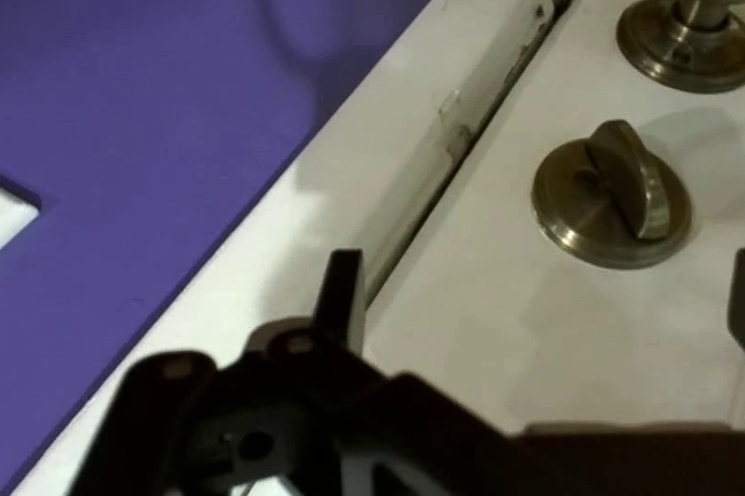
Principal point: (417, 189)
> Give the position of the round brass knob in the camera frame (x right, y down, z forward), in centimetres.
(12.4, -8.2, 29.7)
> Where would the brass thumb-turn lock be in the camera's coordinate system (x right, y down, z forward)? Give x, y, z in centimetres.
(7.5, 0.3, 26.2)
